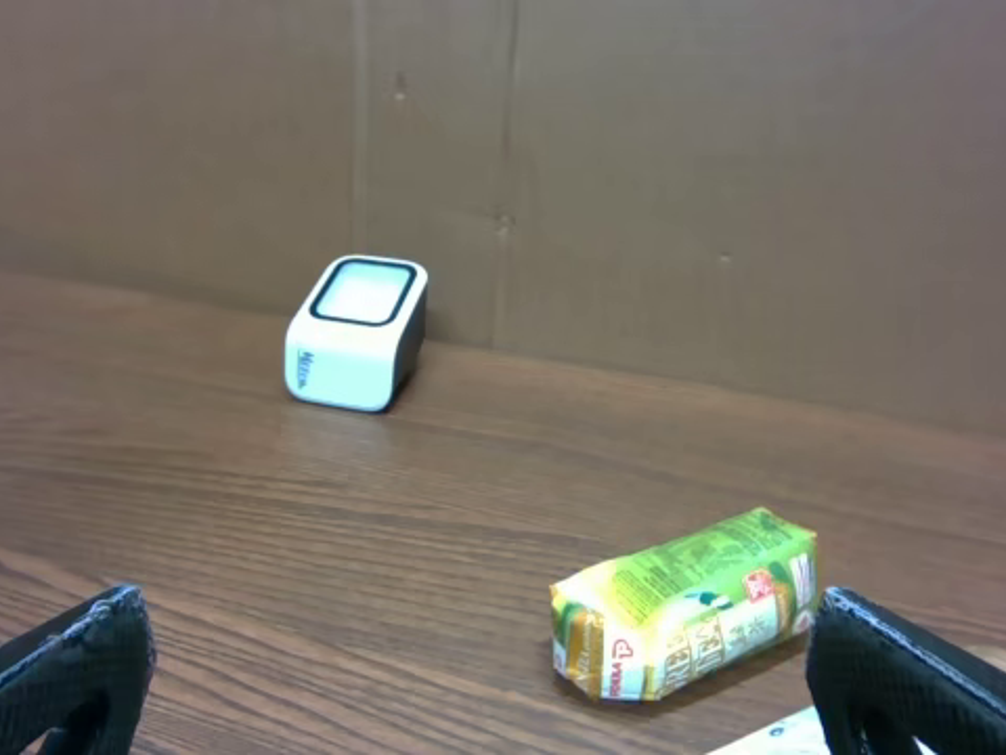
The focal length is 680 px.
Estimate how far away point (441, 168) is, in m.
0.610
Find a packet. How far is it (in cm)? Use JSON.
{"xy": [671, 609], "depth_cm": 29.6}
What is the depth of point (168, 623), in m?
0.327
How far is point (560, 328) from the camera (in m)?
0.636
